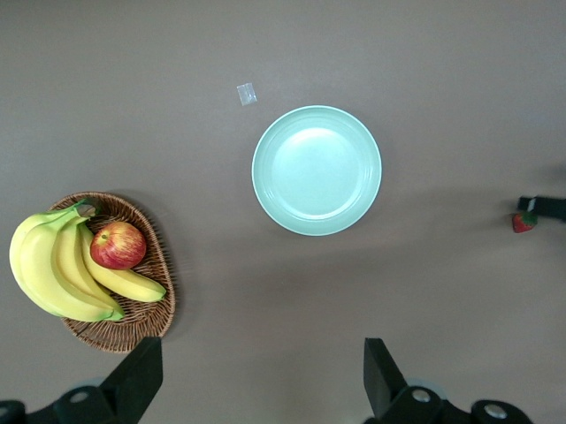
Q: Suppose a robot must pull the wicker basket at pixel column 144, row 320, not push it, so it lines up with the image centre. Which side of the wicker basket at pixel column 144, row 320 should the gripper hold, right or left?
A: right
Q: To move the strawberry at pixel column 525, row 221 to the centre of the picture, should it be slid right or left?
A: left
